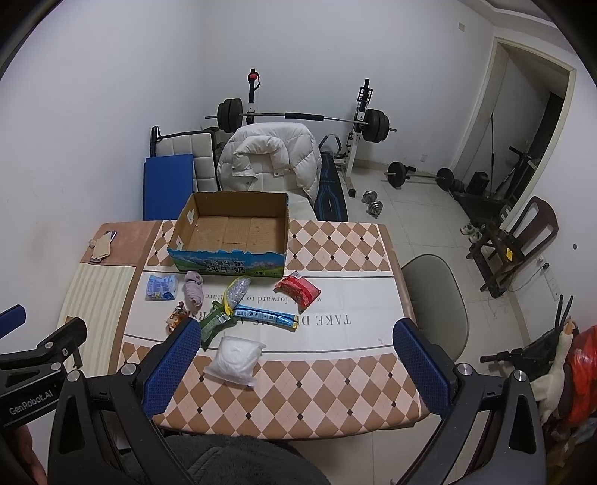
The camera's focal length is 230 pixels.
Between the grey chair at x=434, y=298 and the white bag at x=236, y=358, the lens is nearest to the white bag.
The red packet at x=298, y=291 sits 63.1 cm from the camera.
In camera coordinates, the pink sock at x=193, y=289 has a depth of 59.2 cm.
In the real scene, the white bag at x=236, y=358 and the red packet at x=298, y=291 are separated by 25.3 cm, point to point.
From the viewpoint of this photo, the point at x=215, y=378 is 48.1 cm away.
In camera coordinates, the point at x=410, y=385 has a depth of 49.0 cm.
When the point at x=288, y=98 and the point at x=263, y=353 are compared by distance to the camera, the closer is the point at x=263, y=353.
